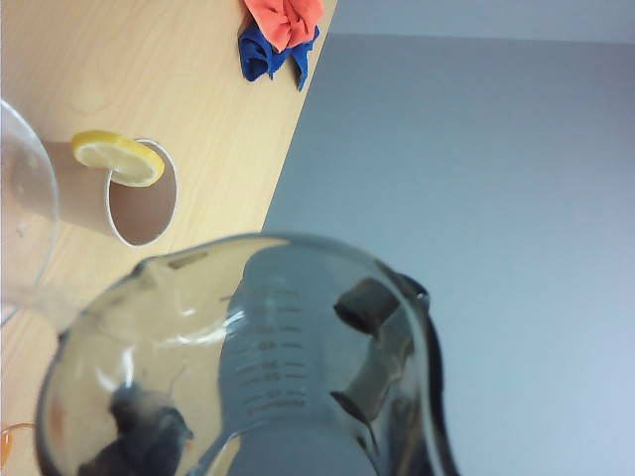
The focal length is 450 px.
The distance between the lens and point column 28, row 100 is 32.3 centimetres.
Taking depth into account, point column 184, row 68 and point column 605, row 19 are 206.0 centimetres apart.
The distance separating point column 12, row 33 and point column 28, row 100 is roughly 4.5 centimetres.
In the real scene, point column 212, row 152 and point column 39, row 377 are separated by 31.1 centimetres, point to point.
The z-distance from the camera to point column 605, row 19 is 188.1 centimetres.
